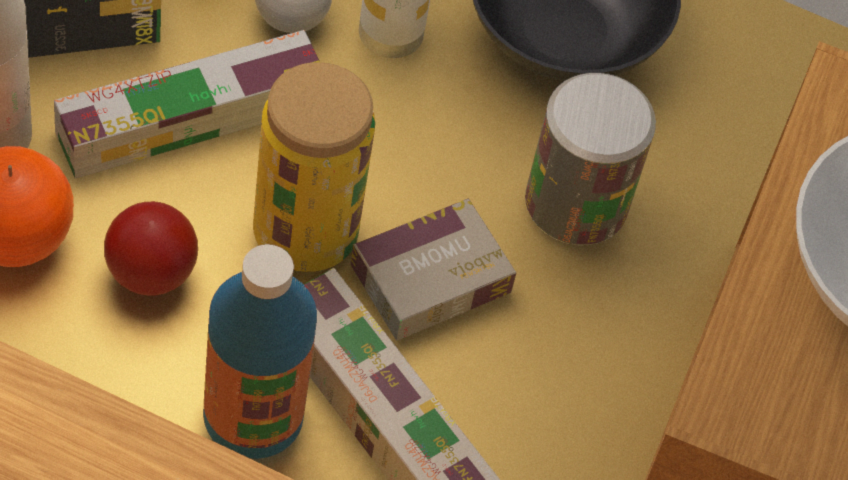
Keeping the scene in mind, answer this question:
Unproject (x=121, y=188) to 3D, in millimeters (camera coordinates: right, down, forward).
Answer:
(-210, -36, 1635)

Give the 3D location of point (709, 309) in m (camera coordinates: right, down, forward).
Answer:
(0.198, 0.048, 1.633)

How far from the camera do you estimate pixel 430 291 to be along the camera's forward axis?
1.58 metres

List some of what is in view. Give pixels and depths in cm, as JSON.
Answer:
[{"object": "box", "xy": [174, 105], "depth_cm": 162.9}, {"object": "ball", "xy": [151, 248], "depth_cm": 154.3}]

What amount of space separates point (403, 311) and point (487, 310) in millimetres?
70

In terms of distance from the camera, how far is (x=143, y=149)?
1.64 metres

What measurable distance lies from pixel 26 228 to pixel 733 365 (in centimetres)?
48.6

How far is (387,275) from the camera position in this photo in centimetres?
158.7

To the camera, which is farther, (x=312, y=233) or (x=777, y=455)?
(x=312, y=233)

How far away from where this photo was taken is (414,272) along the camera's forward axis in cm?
159.1

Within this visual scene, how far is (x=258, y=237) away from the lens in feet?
5.28

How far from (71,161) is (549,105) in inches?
13.10

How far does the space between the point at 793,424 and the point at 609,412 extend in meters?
0.27

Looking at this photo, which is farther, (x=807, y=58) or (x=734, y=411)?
(x=807, y=58)

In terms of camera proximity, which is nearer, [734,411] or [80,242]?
[734,411]

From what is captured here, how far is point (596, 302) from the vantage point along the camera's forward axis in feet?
5.33

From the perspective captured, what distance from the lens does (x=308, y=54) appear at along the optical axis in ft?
5.46

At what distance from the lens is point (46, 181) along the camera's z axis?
5.082 ft
